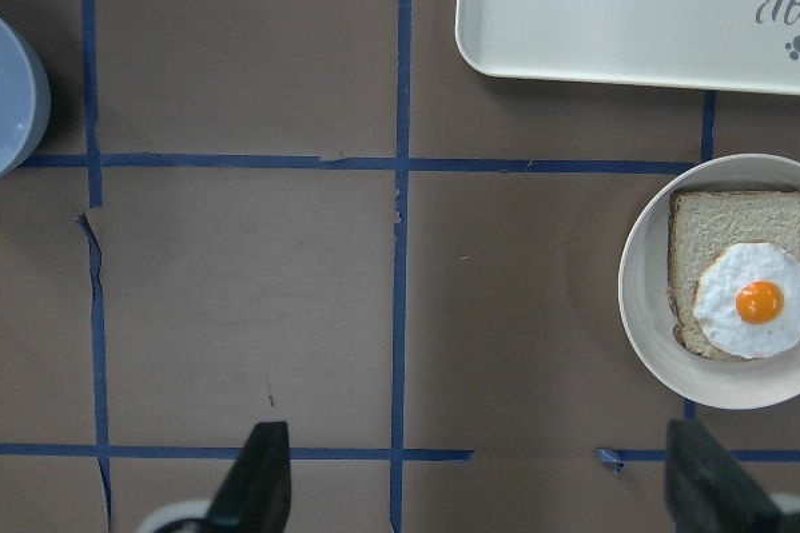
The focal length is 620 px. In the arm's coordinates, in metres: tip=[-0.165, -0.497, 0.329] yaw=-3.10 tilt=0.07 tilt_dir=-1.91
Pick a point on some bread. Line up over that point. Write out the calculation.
Bread: at (709, 222)
Spot straight below the gripper: (433, 265)
Gap right in the picture ≈ 0.210 m
Gap up in the picture ≈ 0.031 m
Picture right, in the arm's axes = (cos(yaw), sin(yaw)) = (cos(-3.10), sin(-3.10)) = (-0.999, -0.042)
Picture up, in the arm's axes = (-sin(yaw), cos(yaw)) = (0.042, -0.999)
Move = gap right × picture right + gap up × picture up = 0.210 × (-0.999, -0.042) + 0.031 × (0.042, -0.999) = (-0.208, -0.040) m
New position = tip + move = (-0.165, -0.497) + (-0.208, -0.040) = (-0.373, -0.537) m
Length of the move = √((-0.208)² + (-0.040)²) = 0.212 m
Lined up before moving (within 0.02 m)? 0.212 ≥ 0.02, so no
